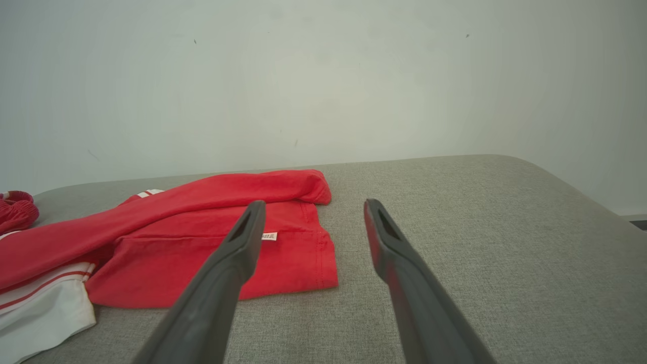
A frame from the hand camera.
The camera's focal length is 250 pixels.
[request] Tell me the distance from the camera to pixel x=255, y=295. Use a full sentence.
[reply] Along the camera's viewing axis, pixel x=255, y=295 is 21.1 cm out.
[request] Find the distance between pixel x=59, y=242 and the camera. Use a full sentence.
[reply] The image puts pixel x=59, y=242 at a depth of 22.4 cm.
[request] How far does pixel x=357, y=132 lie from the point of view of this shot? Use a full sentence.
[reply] The distance between the lens and pixel x=357, y=132 is 57.8 cm.
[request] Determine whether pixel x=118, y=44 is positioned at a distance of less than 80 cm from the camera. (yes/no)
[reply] yes
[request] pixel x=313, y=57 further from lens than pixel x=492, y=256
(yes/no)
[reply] yes
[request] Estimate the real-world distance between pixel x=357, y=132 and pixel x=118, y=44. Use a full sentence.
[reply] distance from pixel x=357, y=132 to pixel x=118, y=44 is roughly 56.3 cm
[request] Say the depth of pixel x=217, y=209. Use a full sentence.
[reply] As far as I can tell, pixel x=217, y=209 is 25.7 cm from the camera.
